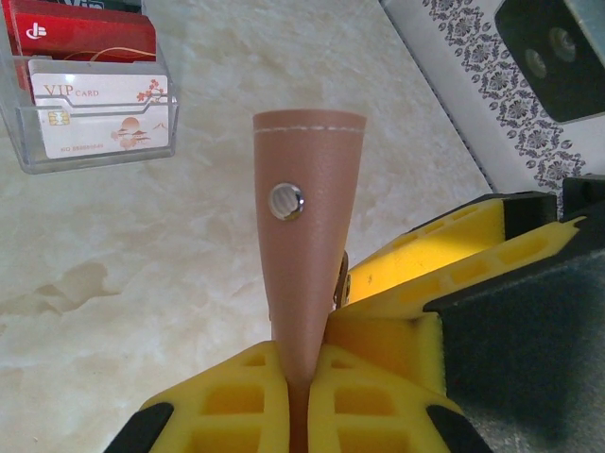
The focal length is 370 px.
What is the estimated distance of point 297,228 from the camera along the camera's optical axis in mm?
66

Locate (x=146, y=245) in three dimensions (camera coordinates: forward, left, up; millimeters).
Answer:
(266, 107, -12)

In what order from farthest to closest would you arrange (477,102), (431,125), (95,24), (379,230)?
(477,102)
(431,125)
(379,230)
(95,24)

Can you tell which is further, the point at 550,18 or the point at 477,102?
the point at 477,102

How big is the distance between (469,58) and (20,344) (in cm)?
74.7

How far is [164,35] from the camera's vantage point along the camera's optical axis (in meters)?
0.364

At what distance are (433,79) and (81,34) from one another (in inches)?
25.21

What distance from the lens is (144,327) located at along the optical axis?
24.2 centimetres

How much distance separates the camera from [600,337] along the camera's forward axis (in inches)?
2.48

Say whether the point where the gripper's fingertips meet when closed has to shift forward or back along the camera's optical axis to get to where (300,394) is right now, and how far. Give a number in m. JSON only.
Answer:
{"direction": "back", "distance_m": 0.020}

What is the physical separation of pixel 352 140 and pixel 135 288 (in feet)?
0.738

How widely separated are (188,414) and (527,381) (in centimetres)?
6.1

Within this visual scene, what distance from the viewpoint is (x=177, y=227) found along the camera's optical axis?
0.284 meters

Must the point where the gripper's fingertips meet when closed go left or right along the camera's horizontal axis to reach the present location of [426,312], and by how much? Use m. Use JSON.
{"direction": "right", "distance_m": 0.024}

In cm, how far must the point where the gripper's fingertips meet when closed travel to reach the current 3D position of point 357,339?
1.8

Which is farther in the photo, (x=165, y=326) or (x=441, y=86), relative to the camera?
(x=441, y=86)

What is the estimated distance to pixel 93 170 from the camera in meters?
0.269

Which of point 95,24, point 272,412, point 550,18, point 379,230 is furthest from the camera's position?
point 379,230

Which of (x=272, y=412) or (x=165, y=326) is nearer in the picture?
(x=272, y=412)

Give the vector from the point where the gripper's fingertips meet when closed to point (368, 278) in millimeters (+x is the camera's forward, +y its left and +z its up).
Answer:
(42, -26, 16)

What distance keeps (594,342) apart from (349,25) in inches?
24.49

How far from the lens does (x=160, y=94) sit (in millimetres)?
276

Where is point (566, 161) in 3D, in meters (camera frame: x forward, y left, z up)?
(0.579, -0.426, 0.107)

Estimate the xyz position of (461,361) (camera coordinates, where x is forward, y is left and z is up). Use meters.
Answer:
(0.070, -0.032, -0.025)

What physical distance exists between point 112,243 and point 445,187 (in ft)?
1.430

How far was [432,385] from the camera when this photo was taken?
2.85 inches

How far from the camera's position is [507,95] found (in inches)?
24.54
